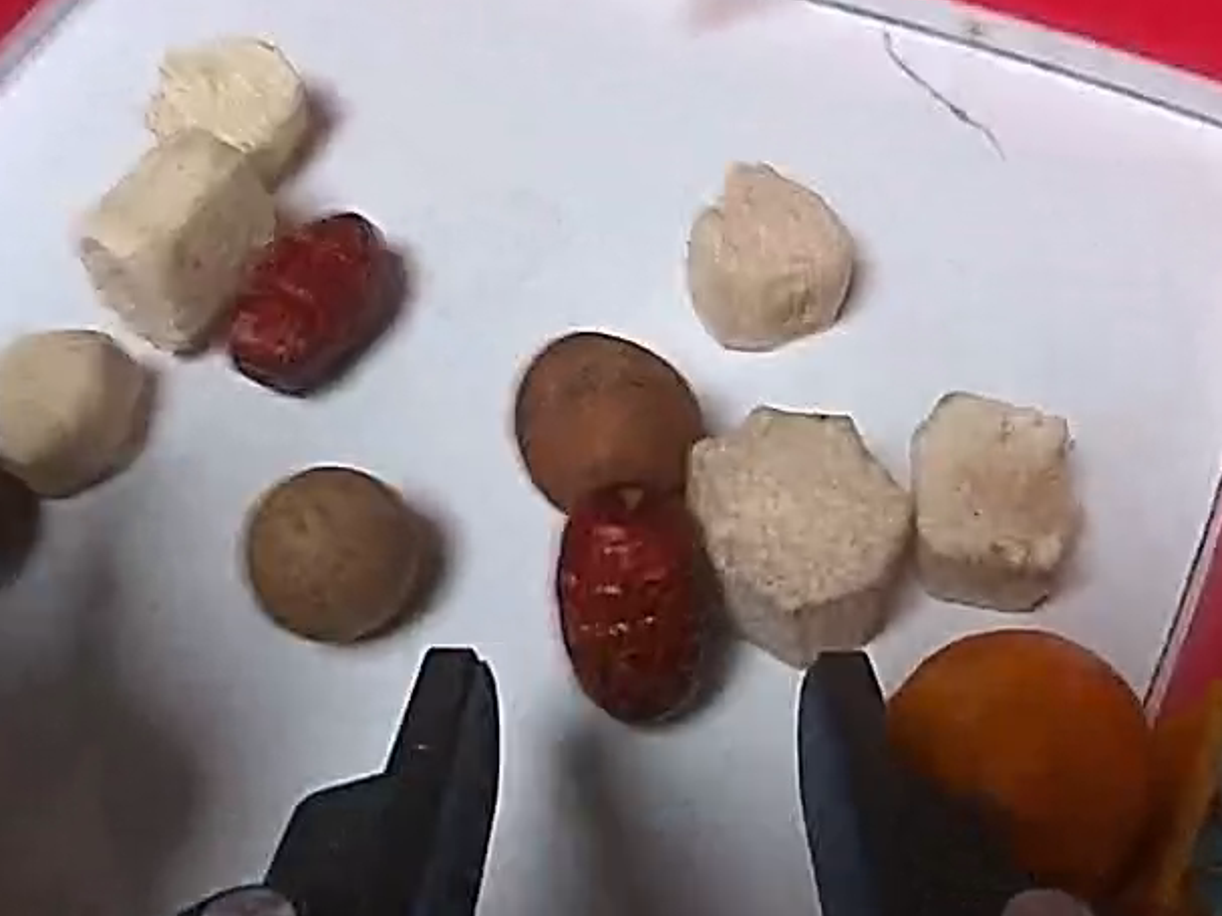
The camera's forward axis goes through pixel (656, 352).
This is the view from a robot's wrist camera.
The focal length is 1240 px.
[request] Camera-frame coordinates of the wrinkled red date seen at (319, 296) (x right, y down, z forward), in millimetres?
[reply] (-47, -9, 174)
